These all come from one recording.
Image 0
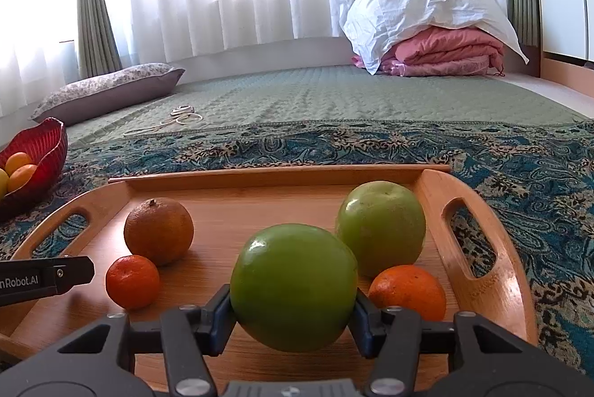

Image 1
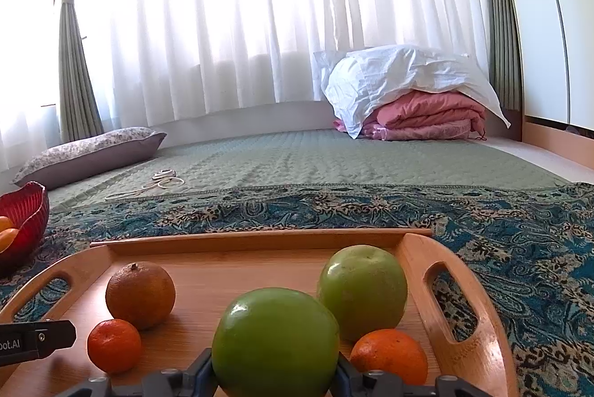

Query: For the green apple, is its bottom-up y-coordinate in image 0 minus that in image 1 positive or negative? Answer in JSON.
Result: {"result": "positive"}
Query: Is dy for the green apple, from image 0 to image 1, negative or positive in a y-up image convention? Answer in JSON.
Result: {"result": "negative"}
